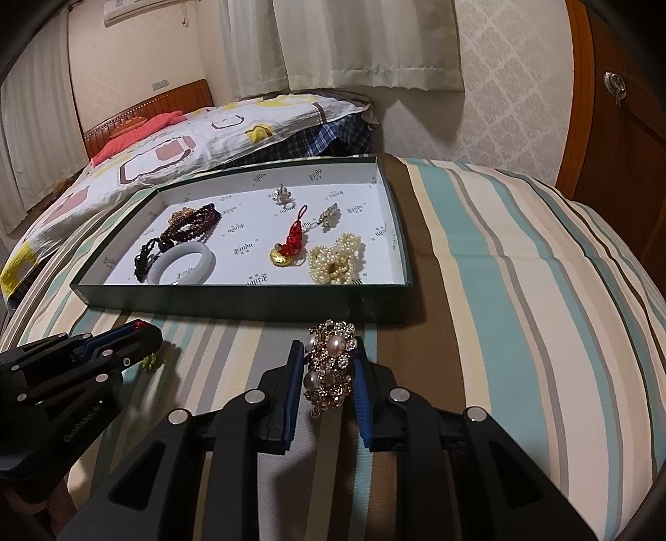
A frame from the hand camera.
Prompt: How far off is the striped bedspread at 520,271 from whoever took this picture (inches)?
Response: 6.9in

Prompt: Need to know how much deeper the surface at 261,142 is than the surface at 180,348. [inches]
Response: 20.5in

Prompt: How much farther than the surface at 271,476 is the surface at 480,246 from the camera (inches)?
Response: 4.0in

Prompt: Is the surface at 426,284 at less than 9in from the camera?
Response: Yes

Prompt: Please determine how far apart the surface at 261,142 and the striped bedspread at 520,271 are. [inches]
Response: 29.6in

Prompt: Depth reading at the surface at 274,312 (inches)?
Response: 6.2in

